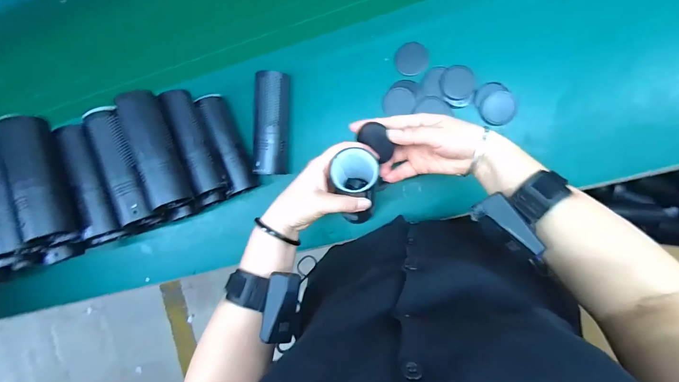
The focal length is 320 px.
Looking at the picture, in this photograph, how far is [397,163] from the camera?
0.401 metres

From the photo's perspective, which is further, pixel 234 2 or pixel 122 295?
pixel 122 295

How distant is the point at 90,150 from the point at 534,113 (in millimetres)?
661

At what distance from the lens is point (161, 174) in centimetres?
44.6

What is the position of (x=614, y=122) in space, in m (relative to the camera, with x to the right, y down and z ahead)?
(0.419, -0.105, 0.492)

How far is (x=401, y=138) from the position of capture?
13.66 inches

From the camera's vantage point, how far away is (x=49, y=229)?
43.0 cm

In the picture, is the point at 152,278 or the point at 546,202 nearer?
the point at 546,202

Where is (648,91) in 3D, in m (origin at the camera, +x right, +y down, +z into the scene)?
(0.463, -0.149, 0.483)

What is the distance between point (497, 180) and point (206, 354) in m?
0.358

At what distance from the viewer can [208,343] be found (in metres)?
0.340

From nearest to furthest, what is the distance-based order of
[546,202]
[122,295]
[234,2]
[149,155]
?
1. [546,202]
2. [149,155]
3. [234,2]
4. [122,295]

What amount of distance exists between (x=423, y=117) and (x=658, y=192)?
33.48 inches

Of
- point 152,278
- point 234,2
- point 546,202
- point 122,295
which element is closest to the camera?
point 546,202

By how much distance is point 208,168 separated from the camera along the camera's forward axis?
487mm

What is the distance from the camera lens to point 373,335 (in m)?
0.205

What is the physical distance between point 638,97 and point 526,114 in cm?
16.3

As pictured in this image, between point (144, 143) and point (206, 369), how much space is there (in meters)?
0.305

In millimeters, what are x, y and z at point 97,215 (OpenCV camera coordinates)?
(-343, 34, 458)

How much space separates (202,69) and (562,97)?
0.617m

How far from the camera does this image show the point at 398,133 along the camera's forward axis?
34.8cm

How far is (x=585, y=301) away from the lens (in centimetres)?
29.8

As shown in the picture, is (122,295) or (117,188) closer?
(117,188)
